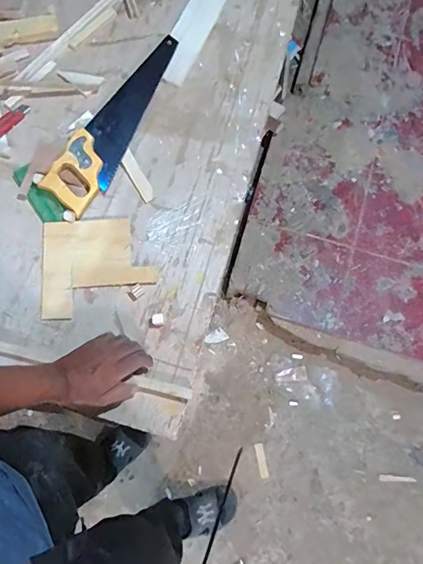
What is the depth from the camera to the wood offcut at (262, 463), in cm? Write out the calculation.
Opposite edges: (257, 443), (265, 479)
True size across the line of sight ≈ 11.7 cm
Apparent size = √((265 - 257)² + (479 - 443)²) = 37 px
Focal length ≈ 410 px
Distance from the camera = focal length · true size / apparent size = 410 · 11.7 / 37 = 129.6 cm
